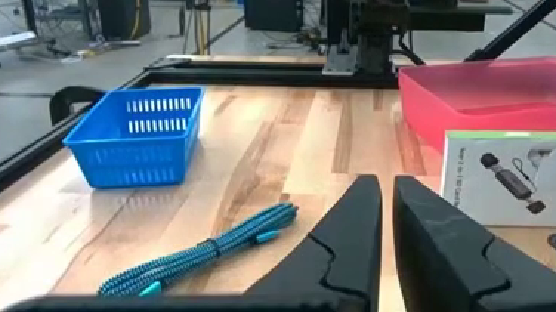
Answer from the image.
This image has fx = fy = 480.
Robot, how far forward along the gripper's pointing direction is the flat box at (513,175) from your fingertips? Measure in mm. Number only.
300
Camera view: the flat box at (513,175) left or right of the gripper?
right
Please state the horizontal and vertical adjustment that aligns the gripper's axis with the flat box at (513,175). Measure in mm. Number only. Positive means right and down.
[147, 150]
